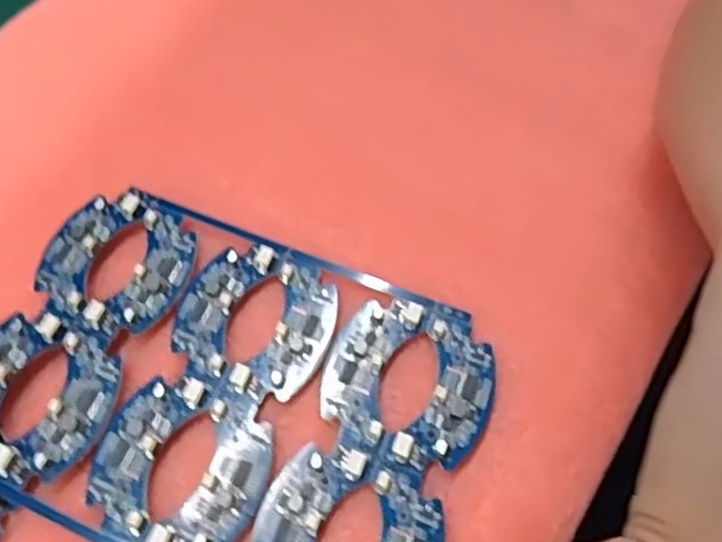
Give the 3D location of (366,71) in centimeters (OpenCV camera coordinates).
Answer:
(0.3, -11.2, 37.9)

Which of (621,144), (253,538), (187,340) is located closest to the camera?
(253,538)

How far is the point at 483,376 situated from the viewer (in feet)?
0.963

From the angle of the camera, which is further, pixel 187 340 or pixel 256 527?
pixel 187 340

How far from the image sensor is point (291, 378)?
0.295m

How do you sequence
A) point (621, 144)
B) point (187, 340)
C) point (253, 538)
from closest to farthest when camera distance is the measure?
point (253, 538), point (187, 340), point (621, 144)

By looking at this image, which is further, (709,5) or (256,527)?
(709,5)

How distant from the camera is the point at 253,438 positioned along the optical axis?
28.5 centimetres

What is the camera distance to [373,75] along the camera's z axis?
37.9 centimetres

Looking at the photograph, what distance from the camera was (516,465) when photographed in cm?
28.5

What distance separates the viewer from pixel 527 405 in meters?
0.295

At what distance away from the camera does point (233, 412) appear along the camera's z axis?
0.945 ft

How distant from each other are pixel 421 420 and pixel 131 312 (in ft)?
0.427

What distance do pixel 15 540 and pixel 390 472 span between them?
147 mm

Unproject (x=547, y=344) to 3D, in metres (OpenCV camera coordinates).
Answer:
(0.079, 0.030, 0.308)

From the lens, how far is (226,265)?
314mm

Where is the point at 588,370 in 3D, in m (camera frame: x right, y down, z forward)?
(0.094, 0.040, 0.302)

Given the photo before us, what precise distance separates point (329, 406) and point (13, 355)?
0.136m

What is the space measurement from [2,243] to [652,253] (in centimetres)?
30.7

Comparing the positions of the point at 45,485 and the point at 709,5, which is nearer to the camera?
the point at 45,485

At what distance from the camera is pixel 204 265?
1.033 feet

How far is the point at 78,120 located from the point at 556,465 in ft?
0.950

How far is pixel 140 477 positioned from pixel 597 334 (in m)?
0.198
